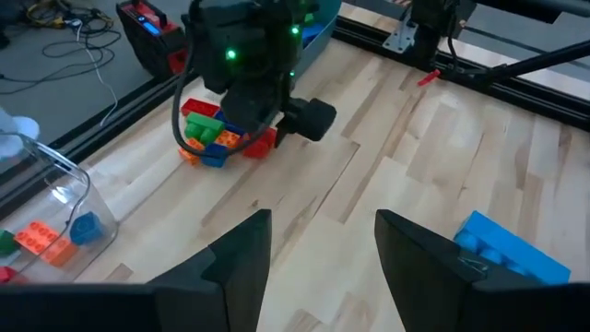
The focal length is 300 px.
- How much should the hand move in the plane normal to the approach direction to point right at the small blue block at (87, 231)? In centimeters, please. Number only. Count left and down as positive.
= [28.0, 14.9]
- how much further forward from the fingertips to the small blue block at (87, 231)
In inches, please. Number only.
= 9.0
